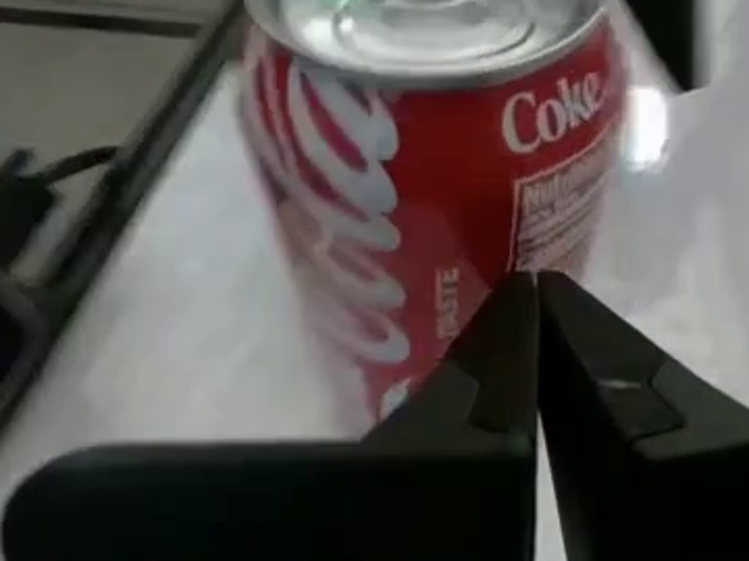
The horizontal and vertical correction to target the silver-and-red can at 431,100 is 1.6 centimeters left and 3.5 centimeters up.
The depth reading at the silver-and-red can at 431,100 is 9.2 centimeters.
